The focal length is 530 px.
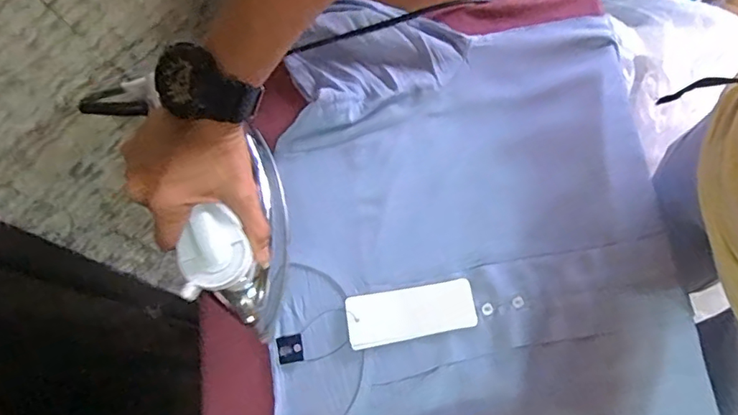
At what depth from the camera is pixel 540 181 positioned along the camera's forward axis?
0.538 m

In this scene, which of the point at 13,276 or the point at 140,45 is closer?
the point at 140,45

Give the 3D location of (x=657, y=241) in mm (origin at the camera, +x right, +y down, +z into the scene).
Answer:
(278, 33, 509)

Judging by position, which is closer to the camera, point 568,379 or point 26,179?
point 568,379

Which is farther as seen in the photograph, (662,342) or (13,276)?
(13,276)

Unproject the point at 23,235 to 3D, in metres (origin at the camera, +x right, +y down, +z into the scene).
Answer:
(-0.490, 0.040, 0.756)

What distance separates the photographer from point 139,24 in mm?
640

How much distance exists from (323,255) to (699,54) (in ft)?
2.812

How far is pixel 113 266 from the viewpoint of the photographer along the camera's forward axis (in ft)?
3.122

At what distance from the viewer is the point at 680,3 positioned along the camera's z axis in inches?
39.74

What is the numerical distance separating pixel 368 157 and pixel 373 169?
0.047 ft

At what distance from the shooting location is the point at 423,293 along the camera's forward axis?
1.663ft

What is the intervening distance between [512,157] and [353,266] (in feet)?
0.650

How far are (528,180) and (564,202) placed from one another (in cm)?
4.2

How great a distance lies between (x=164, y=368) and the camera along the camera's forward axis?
0.958 m

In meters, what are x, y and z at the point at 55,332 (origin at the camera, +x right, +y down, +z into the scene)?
(-0.480, 0.191, 0.817)

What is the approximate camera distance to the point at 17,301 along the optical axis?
76.1 cm

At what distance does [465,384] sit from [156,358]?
0.676 m

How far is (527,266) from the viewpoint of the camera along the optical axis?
1.671 feet

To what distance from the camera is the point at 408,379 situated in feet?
1.593

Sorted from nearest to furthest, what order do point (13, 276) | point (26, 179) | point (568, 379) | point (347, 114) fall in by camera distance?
point (568, 379) → point (347, 114) → point (26, 179) → point (13, 276)

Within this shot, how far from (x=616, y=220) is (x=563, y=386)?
0.169 metres

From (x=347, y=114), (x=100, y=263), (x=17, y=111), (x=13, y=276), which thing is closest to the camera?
(x=347, y=114)
